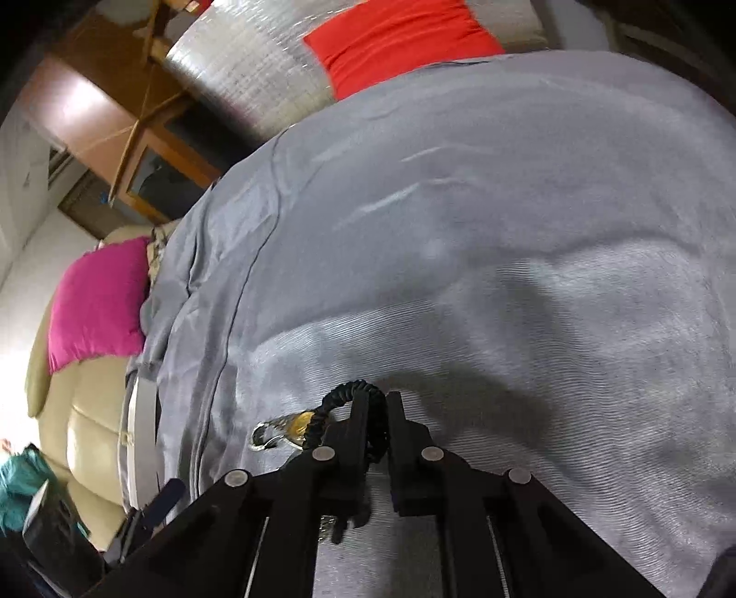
Find out if pixel (560,229) is farther than 2 inches from the camera Answer: yes
quick check: pixel (224,273) or pixel (444,364) closer to cam? Answer: pixel (444,364)
How far away from the viewer does pixel (504,157) sit in inches? Number only. Answer: 6.8
Can you tell how far pixel (220,317) is from the camera in inches? Number only. Answer: 13.1
What is the distance between the camera and pixel (403,534) in inches? Number only. Answer: 4.2
please estimate depth for pixel (342,566)
In inches, please. Number only. Answer: 4.4
how far is it pixel (403,534) to pixel (342,566)
In inches, please. Number only. Answer: 1.8
